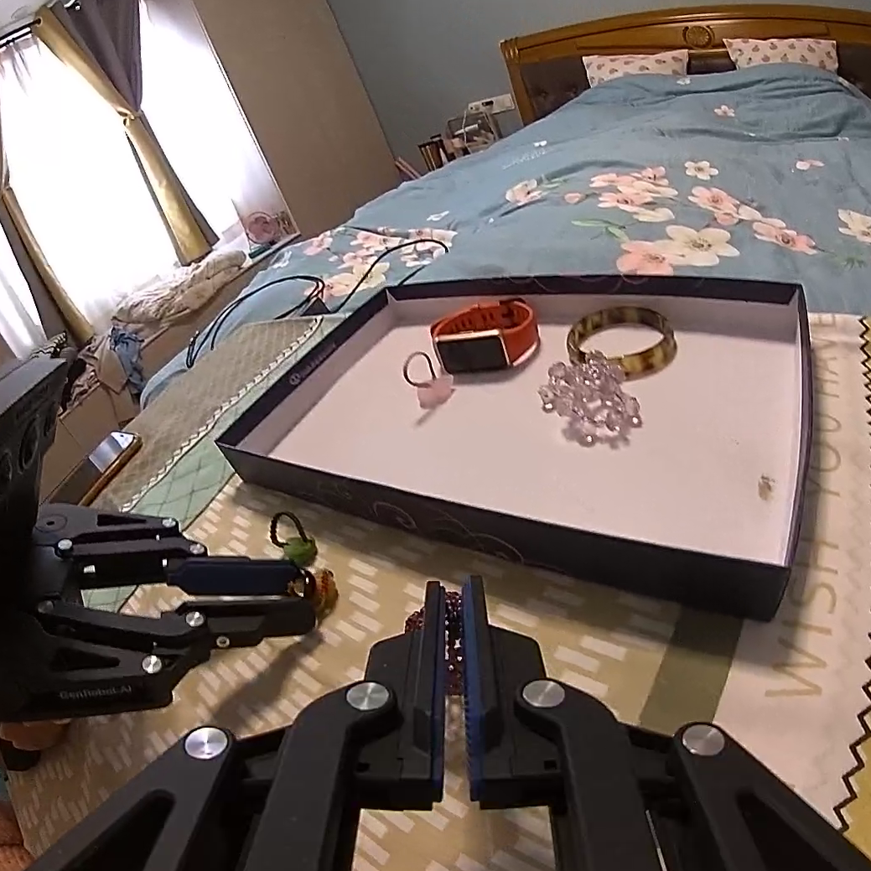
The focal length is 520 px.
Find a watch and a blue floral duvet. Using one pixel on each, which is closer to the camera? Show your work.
Watch: at (484, 337), depth ≈ 28.4 cm
Blue floral duvet: at (759, 171), depth ≈ 68.0 cm
Depths: 28.4 < 68.0
Closer: watch
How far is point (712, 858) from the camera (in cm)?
4.5
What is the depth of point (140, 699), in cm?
13.5
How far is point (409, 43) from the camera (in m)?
2.000
